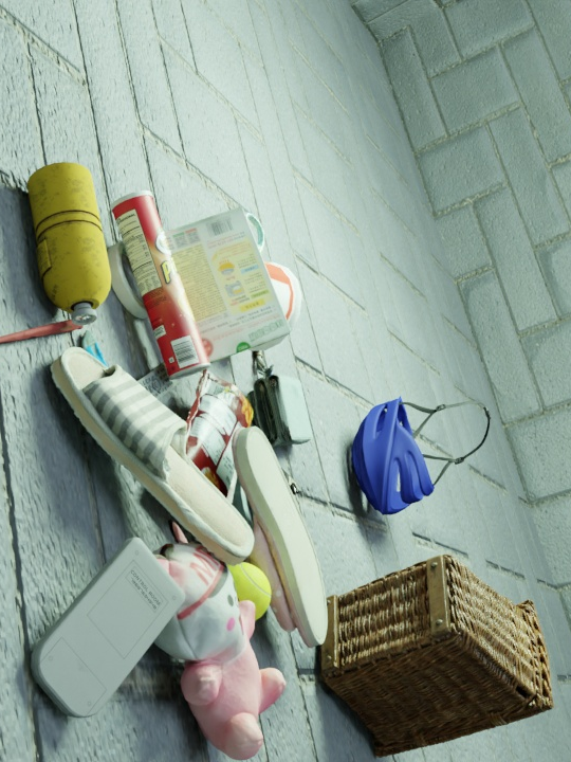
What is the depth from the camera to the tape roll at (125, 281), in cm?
115.2
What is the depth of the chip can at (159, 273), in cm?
112.0
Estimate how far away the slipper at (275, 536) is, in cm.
111.0
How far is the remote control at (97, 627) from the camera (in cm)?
81.1
